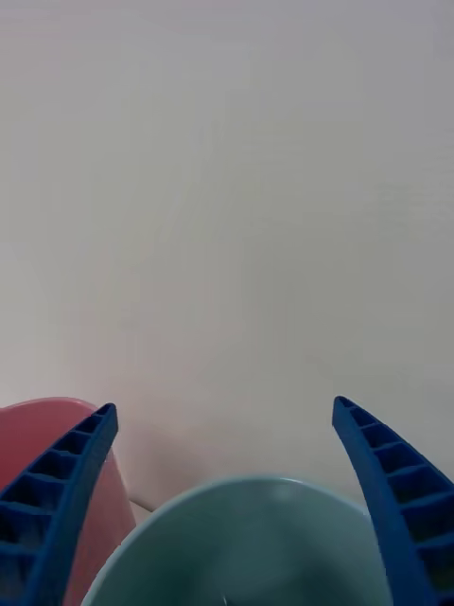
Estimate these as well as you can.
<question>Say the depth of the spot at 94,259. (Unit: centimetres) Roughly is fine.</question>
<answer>34 cm</answer>
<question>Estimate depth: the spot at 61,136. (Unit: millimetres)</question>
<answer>302 mm</answer>
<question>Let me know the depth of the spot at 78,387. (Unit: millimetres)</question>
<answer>444 mm</answer>
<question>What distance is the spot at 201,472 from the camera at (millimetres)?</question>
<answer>380 mm</answer>
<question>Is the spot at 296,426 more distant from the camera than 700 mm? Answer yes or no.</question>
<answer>No</answer>
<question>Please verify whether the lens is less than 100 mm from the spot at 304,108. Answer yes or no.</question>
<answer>No</answer>
